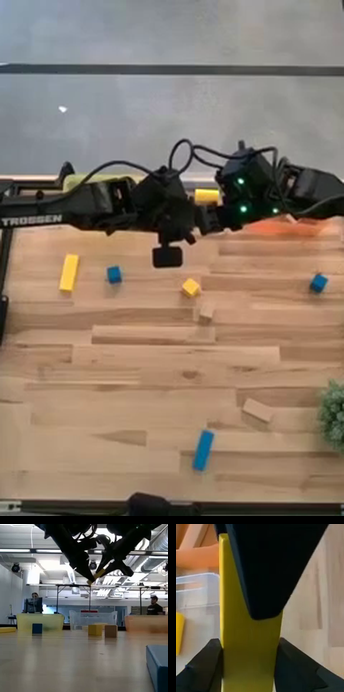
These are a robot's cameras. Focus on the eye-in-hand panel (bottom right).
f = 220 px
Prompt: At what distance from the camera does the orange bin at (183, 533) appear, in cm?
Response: ~38.7 centimetres

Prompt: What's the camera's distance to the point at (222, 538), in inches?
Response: ~2.9 inches

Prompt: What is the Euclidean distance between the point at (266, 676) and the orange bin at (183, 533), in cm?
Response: ~36.0 centimetres

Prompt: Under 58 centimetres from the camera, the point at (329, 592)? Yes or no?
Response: yes

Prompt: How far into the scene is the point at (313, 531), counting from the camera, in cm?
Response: ~5.9 centimetres

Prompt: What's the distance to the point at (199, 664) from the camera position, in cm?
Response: ~7.4 centimetres

